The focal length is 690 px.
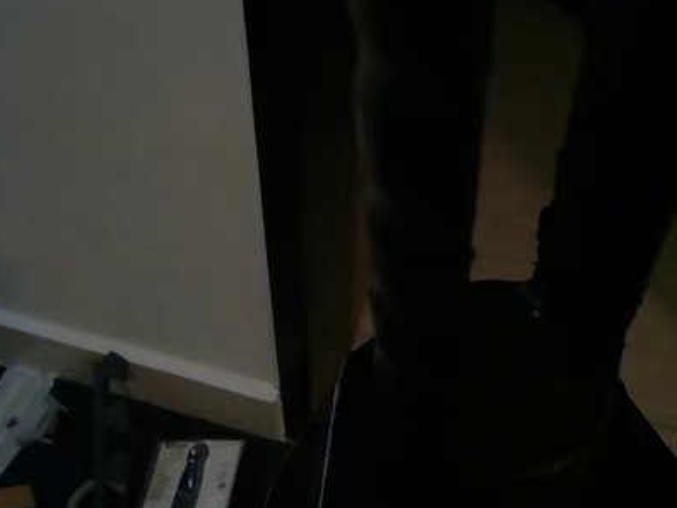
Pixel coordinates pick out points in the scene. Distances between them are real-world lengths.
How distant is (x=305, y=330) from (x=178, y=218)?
0.510ft

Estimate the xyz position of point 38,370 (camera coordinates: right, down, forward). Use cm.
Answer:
(-35.1, 13.7, 85.2)

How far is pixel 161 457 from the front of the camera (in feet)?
2.510

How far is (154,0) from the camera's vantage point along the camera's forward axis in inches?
17.83

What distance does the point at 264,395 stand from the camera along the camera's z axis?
2.452 ft

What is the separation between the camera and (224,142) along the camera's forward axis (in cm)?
51.9

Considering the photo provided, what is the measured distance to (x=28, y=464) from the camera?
0.773m

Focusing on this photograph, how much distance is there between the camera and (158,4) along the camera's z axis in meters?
0.454

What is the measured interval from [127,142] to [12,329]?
14.54 inches

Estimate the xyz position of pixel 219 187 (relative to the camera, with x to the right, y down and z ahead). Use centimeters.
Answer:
(-9.3, -5.3, 55.5)

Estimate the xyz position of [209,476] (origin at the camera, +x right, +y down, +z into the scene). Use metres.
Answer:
(-0.134, 0.232, 0.744)

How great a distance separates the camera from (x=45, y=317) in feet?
2.607

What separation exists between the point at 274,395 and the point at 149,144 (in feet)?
1.040

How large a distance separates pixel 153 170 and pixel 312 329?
20.5 cm

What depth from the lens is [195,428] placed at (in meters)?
0.796

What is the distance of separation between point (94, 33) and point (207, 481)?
46.4 cm

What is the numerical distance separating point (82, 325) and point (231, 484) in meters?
0.237

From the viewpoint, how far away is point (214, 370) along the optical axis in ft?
2.487
